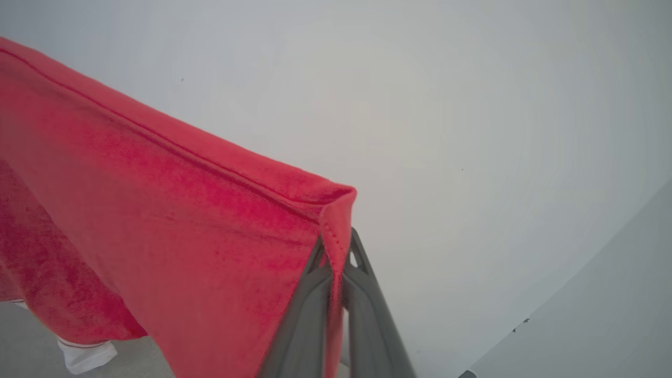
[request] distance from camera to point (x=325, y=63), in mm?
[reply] Approximately 408 mm.
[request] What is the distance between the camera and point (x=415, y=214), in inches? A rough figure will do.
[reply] That's 17 in.
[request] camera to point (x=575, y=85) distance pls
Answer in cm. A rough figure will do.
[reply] I'd say 35 cm.
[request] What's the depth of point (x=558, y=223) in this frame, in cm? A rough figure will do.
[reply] The depth is 36 cm.
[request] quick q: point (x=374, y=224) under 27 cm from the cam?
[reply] no
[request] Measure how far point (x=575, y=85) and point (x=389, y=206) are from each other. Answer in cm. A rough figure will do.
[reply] It comes to 32 cm.
